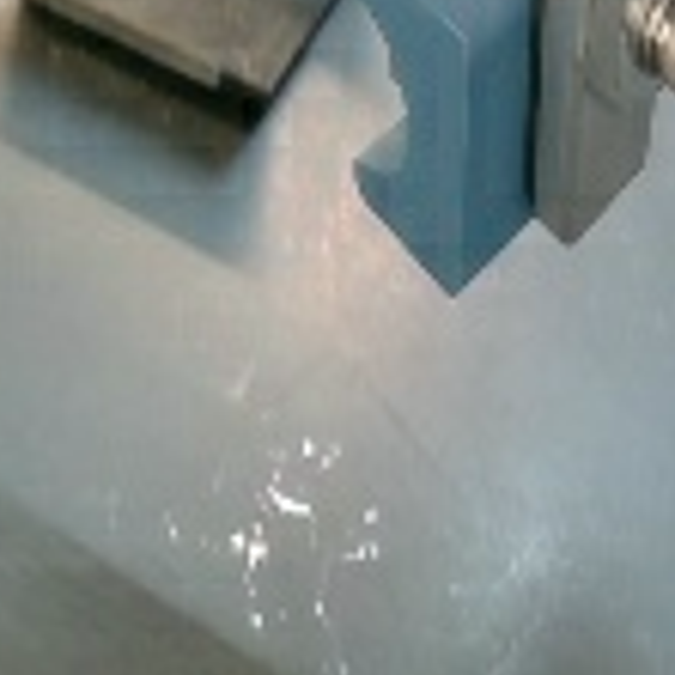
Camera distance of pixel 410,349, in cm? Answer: It's about 32.0 cm away.
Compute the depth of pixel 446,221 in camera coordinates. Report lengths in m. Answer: Approximately 0.134 m.
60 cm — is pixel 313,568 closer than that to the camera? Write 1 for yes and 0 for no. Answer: 1
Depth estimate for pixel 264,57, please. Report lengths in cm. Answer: It's roughly 37.7 cm from the lens.
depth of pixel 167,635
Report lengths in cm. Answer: I'd say 26.2 cm.
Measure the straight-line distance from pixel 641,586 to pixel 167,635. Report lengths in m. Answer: Roughly 0.136 m in a straight line.
